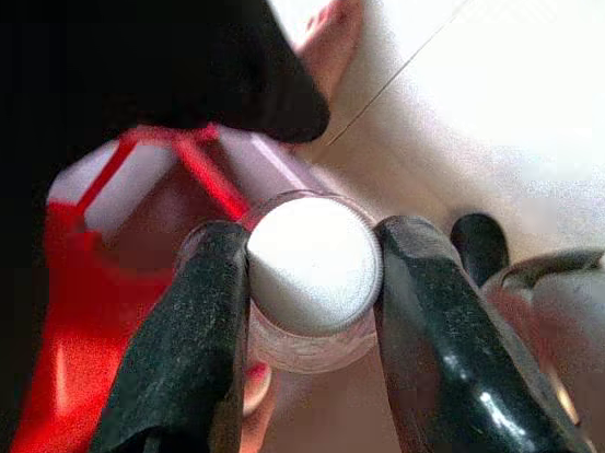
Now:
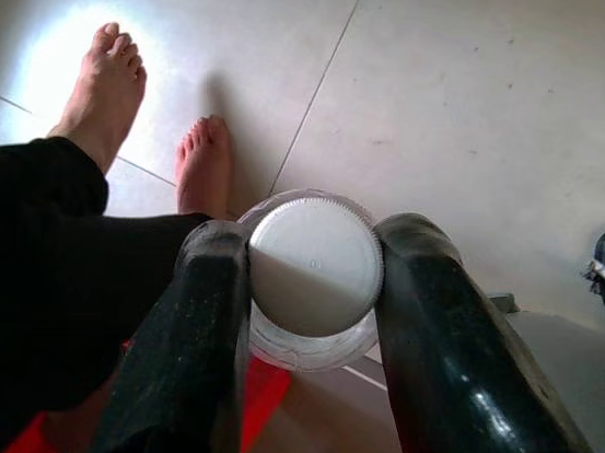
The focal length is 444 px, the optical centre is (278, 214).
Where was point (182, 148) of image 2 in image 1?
[311, 17]
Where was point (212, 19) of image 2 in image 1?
out of view
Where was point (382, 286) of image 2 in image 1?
on the gripper
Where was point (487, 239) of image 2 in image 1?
[596, 206]
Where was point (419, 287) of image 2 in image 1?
on the gripper
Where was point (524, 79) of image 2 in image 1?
out of view
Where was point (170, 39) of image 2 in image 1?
out of view
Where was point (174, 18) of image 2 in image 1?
out of view
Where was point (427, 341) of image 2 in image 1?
on the gripper
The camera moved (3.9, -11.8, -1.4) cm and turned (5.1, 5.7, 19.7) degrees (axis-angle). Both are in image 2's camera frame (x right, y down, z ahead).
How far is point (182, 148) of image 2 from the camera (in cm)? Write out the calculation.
In image 1: (311, 17)
Lens distortion: small
Corrected for the turn = (311, 17) rotated by (-5.1, -5.7, -19.7) degrees = (208, 69)
Parallax in y = 69 − 148 = -79 px
Pixels from centre = 69 − 214 = -145 px
Depth = (focal length × move down − pixels from centre × move ahead) ÷ parallax = (444 × (-11.8) − (-145) × (-1.4)) ÷ (-79) = (-5239.2 − 203) ÷ (-79) = -5442.2 ÷ (-79) = 68.9 cm
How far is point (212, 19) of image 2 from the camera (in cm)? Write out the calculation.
In image 1: out of view, so can't triangulate
Depth by eye ≈ 67.2 cm
